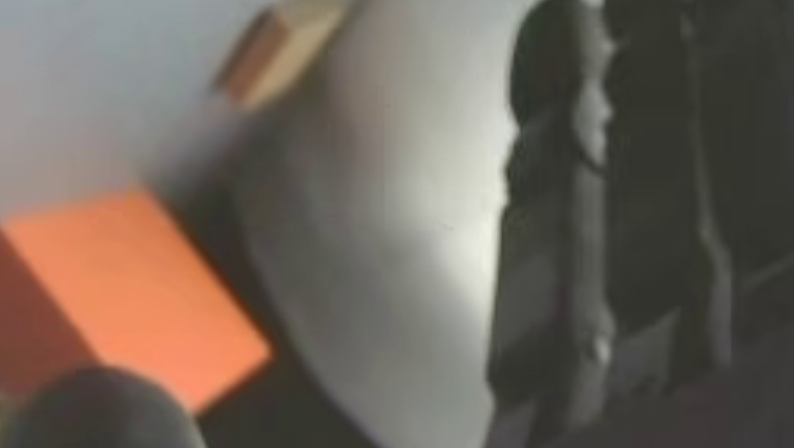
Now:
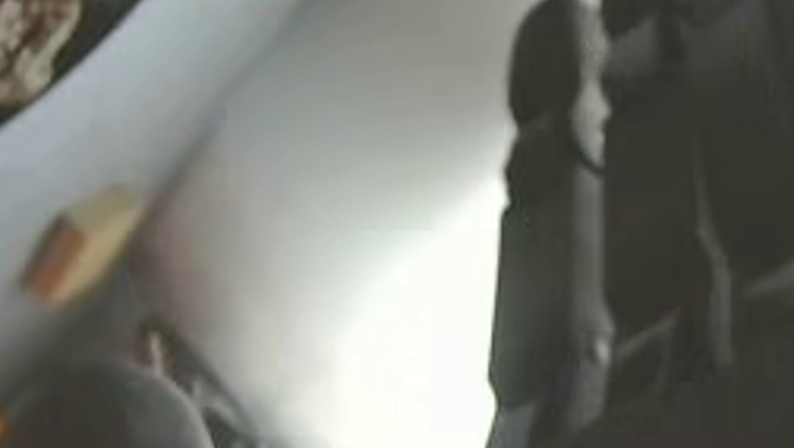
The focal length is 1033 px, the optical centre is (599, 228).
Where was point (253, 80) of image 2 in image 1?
out of view
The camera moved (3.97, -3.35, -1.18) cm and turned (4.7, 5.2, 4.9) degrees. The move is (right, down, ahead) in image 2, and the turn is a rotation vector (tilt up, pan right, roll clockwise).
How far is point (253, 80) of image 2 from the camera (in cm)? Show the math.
Match in image 1: out of view, so can't triangulate
Estimated depth ≈ 43.6 cm
